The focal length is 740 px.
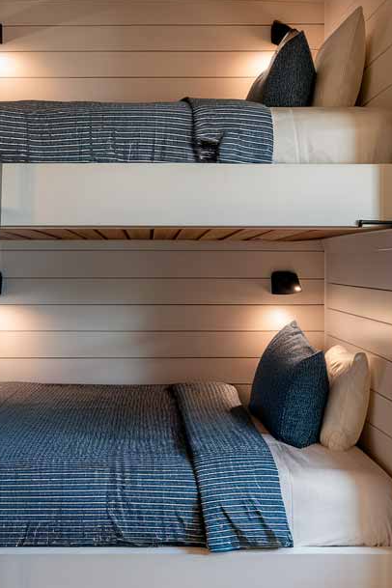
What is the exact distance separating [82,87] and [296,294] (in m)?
1.58

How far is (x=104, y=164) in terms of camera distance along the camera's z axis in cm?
244

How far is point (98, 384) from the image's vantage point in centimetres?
386

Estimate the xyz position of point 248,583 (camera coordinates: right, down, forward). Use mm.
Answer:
(168, 945, 2465)

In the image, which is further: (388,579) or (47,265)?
(47,265)

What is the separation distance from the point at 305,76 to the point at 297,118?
0.58m

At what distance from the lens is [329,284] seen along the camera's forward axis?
3.83 m

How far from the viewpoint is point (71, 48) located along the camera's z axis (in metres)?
3.86

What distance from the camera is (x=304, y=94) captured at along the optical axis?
121 inches

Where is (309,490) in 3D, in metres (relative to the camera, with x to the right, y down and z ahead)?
(0.38, 0.65, 2.52)

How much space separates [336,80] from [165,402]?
1.61m

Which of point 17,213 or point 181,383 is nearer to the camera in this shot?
point 17,213

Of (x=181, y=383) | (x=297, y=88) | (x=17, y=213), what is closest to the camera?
(x=17, y=213)

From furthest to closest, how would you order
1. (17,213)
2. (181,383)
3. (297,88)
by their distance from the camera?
(181,383)
(297,88)
(17,213)

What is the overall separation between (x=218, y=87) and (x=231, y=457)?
216 cm

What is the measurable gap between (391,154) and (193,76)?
162 cm

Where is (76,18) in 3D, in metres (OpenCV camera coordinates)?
(-0.64, -1.47, 3.85)

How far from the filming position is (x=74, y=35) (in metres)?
3.85

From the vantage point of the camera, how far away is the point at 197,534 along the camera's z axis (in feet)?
8.05

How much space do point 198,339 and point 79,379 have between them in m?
0.66

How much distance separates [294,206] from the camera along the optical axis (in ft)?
8.23

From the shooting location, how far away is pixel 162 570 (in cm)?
244

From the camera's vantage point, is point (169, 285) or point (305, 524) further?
point (169, 285)
